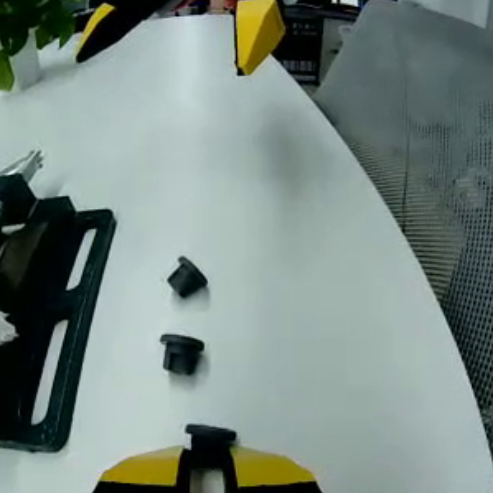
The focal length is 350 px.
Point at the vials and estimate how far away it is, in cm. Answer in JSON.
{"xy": [182, 355], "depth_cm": 14.7}
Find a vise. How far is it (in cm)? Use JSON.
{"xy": [37, 271], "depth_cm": 17.0}
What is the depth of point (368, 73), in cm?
25.5
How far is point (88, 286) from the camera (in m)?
0.18
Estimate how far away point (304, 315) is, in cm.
16.8
